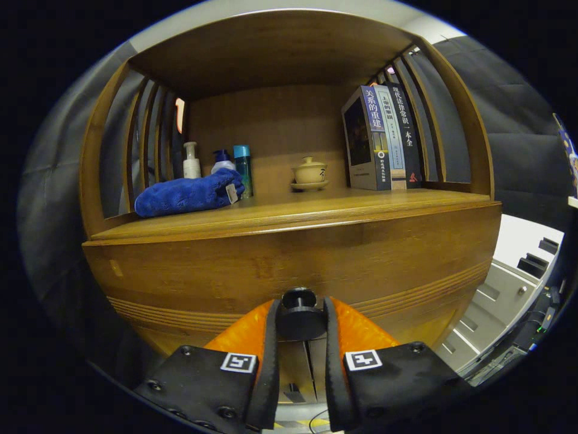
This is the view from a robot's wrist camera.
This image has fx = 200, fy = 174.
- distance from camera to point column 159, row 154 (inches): 14.0
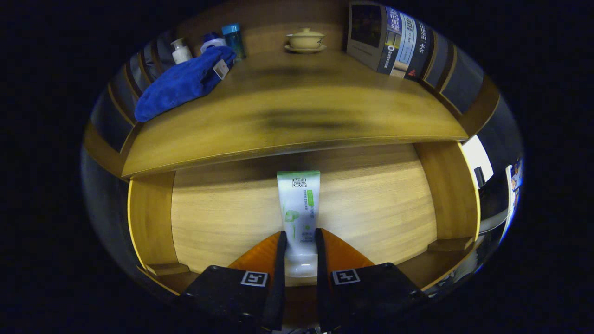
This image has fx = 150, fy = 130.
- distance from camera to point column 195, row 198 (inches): 8.8
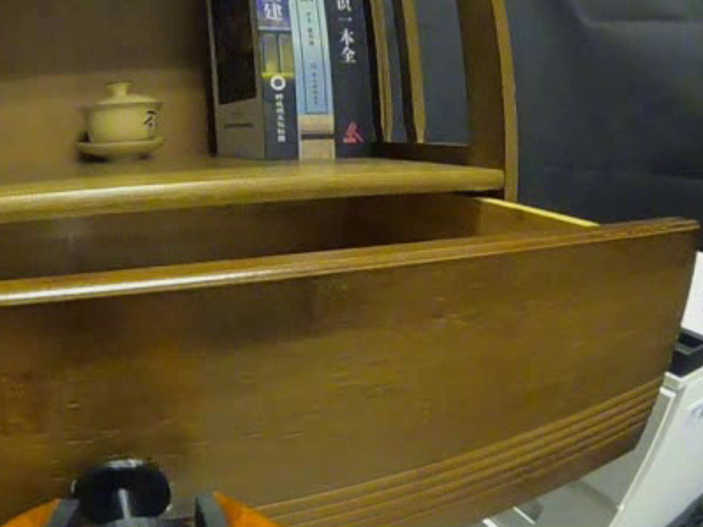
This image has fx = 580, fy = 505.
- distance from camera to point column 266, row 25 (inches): 17.5
